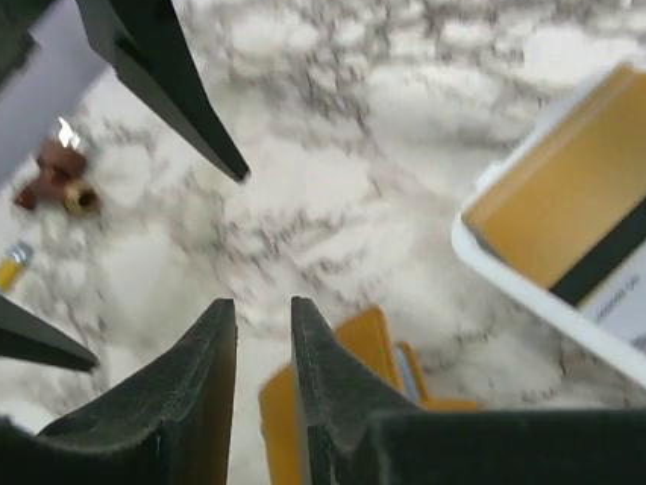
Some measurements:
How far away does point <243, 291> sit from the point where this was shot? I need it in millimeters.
Approx. 326 millimetres.
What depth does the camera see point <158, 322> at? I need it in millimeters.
Approx. 345 millimetres.
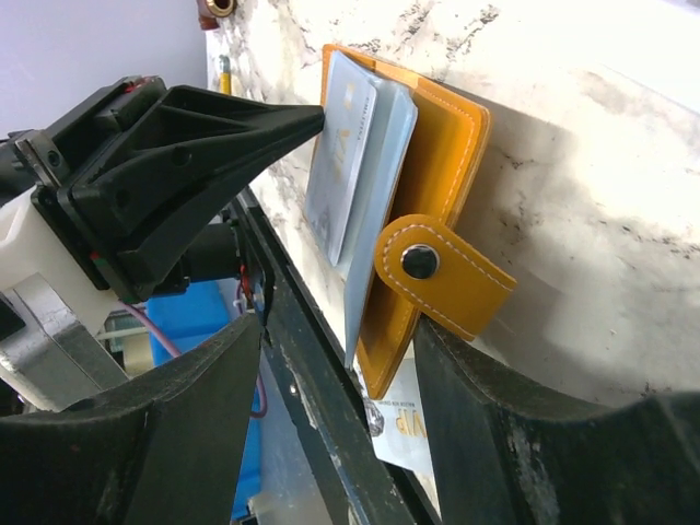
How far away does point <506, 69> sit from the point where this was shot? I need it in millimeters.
Approx. 127 millimetres.
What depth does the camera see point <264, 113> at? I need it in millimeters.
Approx. 224 millimetres.
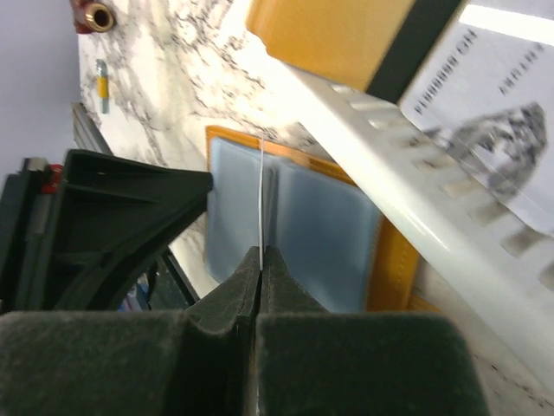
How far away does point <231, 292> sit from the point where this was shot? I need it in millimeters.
Approx. 93 millimetres.
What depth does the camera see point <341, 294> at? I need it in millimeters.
Approx. 152 millimetres.
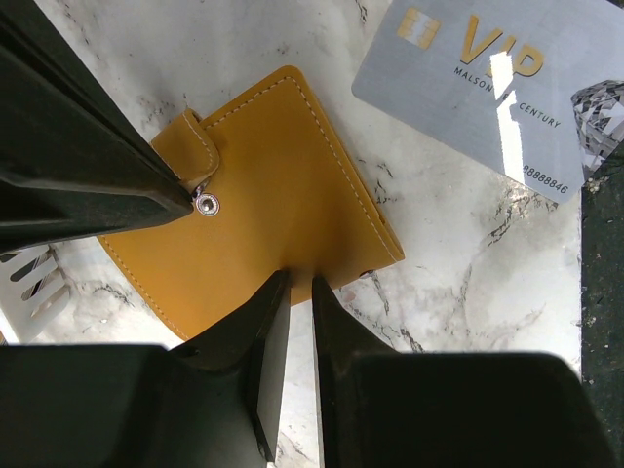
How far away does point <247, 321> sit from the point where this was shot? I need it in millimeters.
Approx. 95 millimetres.
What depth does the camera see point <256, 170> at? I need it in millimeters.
Approx. 131 millimetres.
